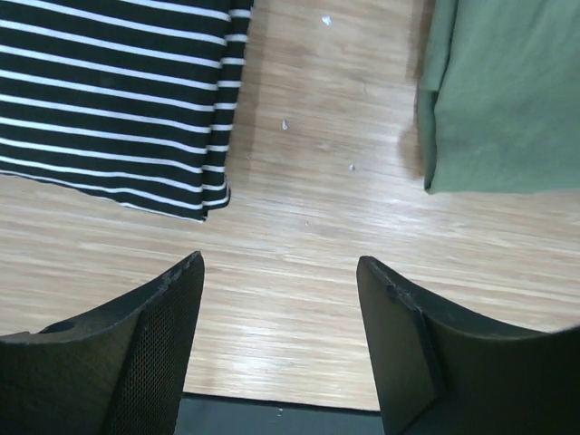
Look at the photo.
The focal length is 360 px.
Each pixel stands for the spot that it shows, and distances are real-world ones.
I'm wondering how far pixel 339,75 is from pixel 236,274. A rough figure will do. 0.13 meters
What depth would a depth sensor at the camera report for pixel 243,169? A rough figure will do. 0.20 meters
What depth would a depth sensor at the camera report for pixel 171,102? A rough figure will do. 0.15 meters
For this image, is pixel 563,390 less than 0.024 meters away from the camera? no
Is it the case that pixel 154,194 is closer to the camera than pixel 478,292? yes
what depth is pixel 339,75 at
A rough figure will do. 0.19 meters
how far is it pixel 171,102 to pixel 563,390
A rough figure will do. 0.16 meters
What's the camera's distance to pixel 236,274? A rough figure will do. 0.23 meters
